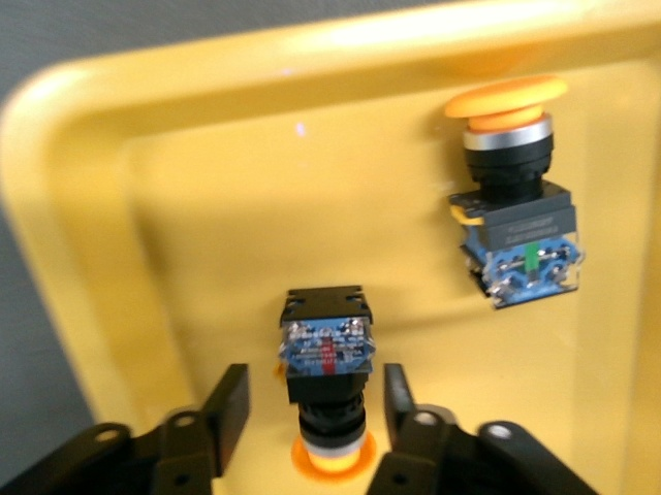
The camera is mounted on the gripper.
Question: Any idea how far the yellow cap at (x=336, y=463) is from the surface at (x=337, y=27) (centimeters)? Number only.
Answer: 16

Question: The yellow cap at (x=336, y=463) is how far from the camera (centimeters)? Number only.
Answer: 17

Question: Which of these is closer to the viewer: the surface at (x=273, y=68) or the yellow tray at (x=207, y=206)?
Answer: surface at (x=273, y=68)

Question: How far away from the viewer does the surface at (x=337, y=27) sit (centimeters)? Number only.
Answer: 12

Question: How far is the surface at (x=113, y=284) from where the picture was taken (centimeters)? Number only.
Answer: 15

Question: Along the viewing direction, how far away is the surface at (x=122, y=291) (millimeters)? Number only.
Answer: 152

